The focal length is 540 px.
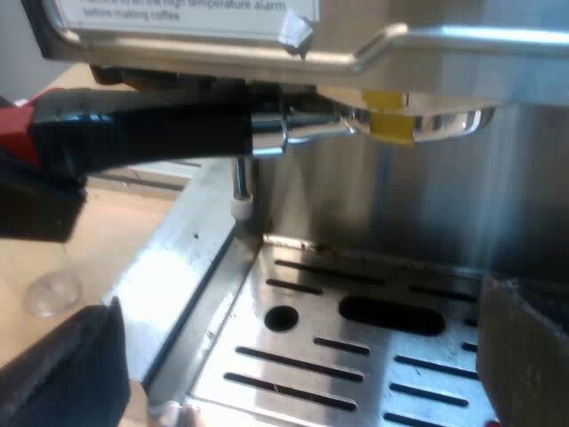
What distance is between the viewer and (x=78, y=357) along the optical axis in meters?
0.085

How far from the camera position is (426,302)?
297 millimetres

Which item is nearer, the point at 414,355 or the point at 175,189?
the point at 414,355

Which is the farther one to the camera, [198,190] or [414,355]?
[198,190]

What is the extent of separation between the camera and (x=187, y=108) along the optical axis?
0.647 feet

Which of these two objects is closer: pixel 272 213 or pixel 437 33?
pixel 437 33

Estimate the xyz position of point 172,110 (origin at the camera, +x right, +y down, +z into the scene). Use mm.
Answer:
(-43, -41, 197)

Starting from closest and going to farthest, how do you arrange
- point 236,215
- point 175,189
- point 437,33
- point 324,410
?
1. point 437,33
2. point 324,410
3. point 236,215
4. point 175,189

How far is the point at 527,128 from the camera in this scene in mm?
252

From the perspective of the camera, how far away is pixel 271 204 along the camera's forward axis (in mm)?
323

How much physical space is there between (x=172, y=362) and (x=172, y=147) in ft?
0.416

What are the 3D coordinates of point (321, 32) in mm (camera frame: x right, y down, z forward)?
(7, -45, 128)

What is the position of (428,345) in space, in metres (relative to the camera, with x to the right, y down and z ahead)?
(0.068, 0.062, 0.275)

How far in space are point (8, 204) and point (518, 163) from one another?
0.729 feet

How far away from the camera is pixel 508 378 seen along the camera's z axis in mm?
99

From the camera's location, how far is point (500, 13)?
11.5 cm

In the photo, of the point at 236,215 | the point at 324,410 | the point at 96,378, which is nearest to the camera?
the point at 96,378

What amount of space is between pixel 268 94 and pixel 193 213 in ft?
0.592

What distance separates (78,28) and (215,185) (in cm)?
24.8

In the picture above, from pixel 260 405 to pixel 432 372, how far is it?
0.275 feet

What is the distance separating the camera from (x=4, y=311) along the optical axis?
0.383m

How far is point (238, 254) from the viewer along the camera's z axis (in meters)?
0.336

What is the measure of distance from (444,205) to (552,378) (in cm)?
21.1
